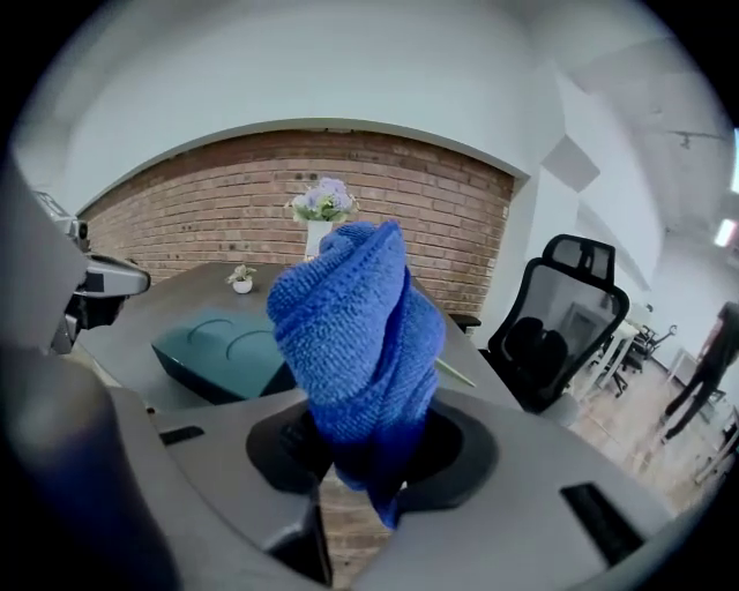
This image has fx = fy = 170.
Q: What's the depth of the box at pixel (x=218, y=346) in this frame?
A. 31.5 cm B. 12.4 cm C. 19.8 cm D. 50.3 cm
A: C.
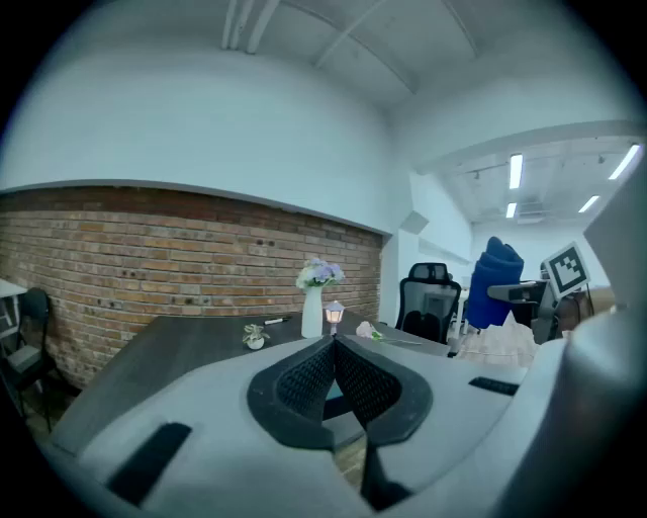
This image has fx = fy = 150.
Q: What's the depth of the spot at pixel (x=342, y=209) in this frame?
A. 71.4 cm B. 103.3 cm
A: B.
